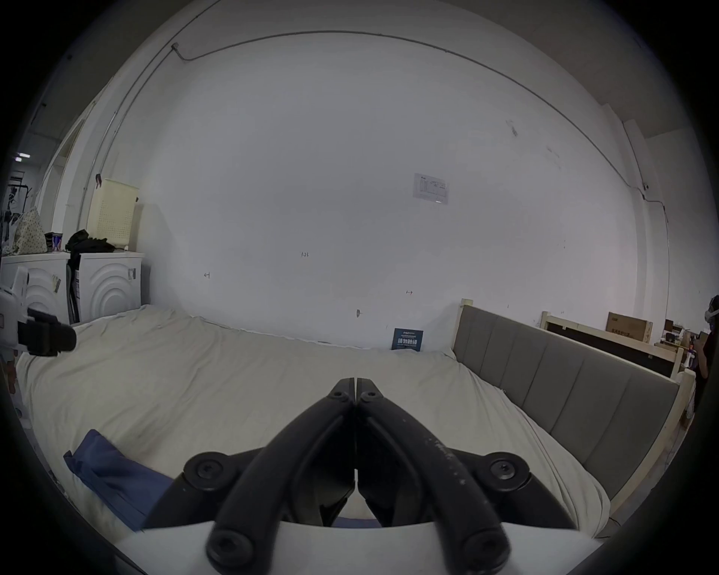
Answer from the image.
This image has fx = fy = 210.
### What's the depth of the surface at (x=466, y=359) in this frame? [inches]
36.6 in

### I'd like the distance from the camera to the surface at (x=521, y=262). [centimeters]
120.9 cm

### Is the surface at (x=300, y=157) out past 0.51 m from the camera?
Yes

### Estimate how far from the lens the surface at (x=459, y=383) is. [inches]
29.2 in

